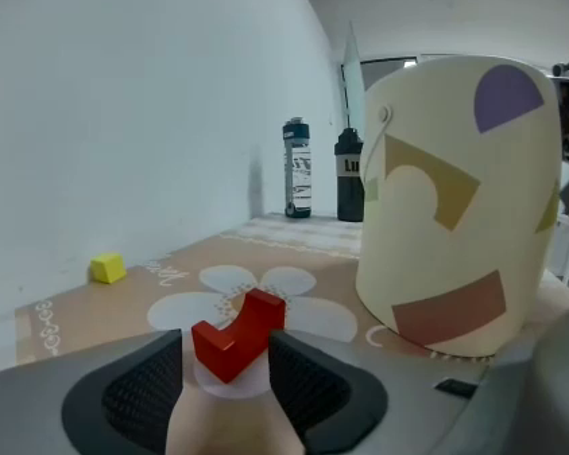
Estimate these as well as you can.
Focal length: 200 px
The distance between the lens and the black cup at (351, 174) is four hundred sixty-seven millimetres.
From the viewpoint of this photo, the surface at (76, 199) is one hundred sixty-two millimetres away.
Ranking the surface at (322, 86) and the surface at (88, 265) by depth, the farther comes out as the surface at (322, 86).
